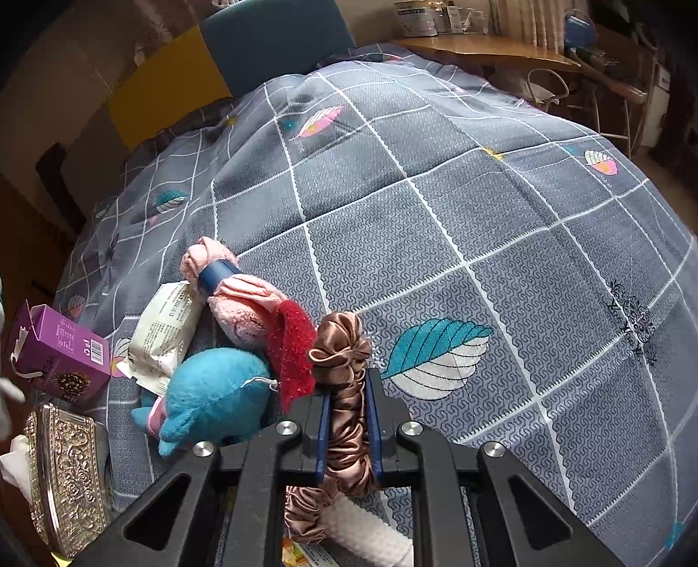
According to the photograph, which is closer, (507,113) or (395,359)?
(395,359)

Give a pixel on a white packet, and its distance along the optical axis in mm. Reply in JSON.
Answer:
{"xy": [166, 331], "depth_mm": 195}

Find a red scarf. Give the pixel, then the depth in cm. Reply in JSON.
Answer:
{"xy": [293, 355], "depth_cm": 14.3}

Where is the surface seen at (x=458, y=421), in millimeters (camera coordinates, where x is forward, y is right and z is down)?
(133, 64, 79)

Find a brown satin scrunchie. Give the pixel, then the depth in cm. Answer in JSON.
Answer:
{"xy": [340, 344], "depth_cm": 10.3}

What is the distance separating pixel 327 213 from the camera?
9.77 inches

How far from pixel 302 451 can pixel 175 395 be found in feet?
0.31

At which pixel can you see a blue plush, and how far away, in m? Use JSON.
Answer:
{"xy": [212, 397], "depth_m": 0.118}

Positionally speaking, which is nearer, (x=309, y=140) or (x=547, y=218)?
(x=547, y=218)

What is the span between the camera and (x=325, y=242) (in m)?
0.23

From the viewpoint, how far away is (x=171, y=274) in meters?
0.27

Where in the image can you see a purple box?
[62, 354]

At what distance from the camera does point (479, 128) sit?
257 millimetres

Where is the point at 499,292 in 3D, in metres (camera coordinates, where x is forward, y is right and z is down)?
(0.166, 0.104, 0.004)

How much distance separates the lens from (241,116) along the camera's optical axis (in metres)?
0.43

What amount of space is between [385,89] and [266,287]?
327 millimetres

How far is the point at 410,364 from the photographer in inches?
6.28

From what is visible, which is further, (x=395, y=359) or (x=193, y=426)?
(x=395, y=359)

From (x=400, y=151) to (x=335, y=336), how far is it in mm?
229

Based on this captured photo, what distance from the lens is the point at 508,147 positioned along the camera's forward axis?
0.24 metres

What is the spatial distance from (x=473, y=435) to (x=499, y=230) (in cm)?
15.2

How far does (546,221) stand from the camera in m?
0.18

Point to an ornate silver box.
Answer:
(67, 476)
